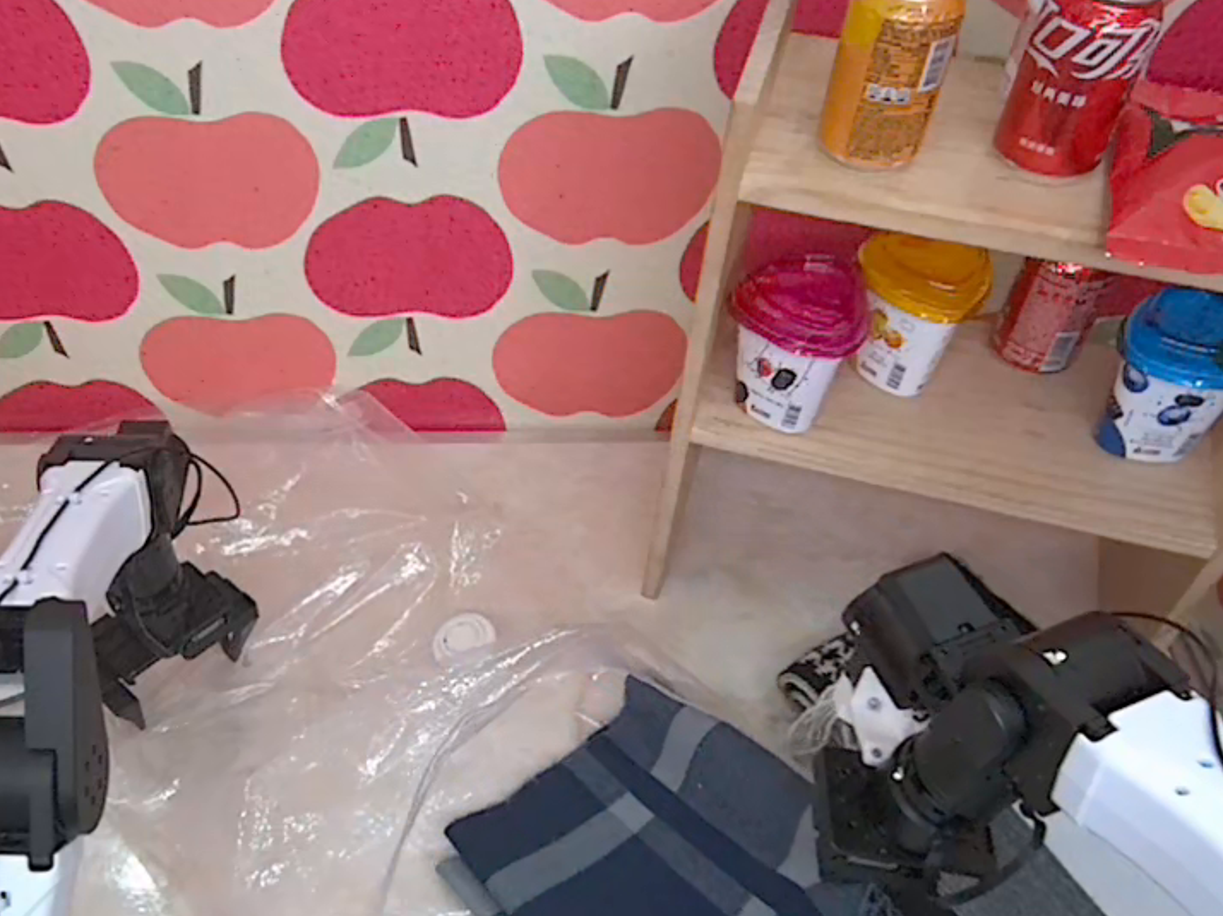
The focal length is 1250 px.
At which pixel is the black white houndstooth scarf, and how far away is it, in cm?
(1002, 613), 105.0 cm
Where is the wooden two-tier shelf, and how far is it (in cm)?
(1013, 452), 93.8 cm
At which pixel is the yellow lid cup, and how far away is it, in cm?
(915, 290), 89.1 cm
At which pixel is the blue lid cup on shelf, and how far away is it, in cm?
(1187, 355), 84.6 cm
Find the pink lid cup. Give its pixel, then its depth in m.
(795, 315), 0.871 m
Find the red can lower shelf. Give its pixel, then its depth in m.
(1042, 322), 0.940 m
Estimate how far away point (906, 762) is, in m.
0.672
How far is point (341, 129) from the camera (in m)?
1.034
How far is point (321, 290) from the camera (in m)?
1.148
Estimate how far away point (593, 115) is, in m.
1.020
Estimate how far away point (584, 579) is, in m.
1.117
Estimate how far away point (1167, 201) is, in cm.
71.6
